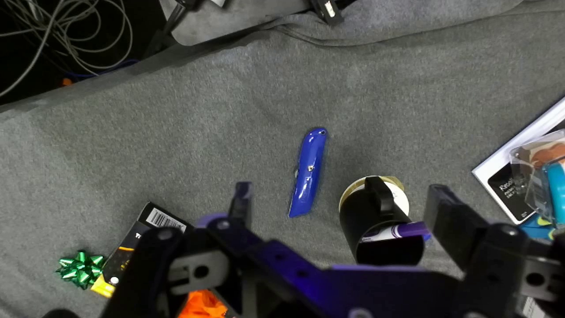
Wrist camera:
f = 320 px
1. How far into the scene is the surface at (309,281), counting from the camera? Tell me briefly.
Roughly 8.1 centimetres.
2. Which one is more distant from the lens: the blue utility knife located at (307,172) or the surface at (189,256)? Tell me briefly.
Farther: the blue utility knife located at (307,172)
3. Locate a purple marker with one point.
(397,230)
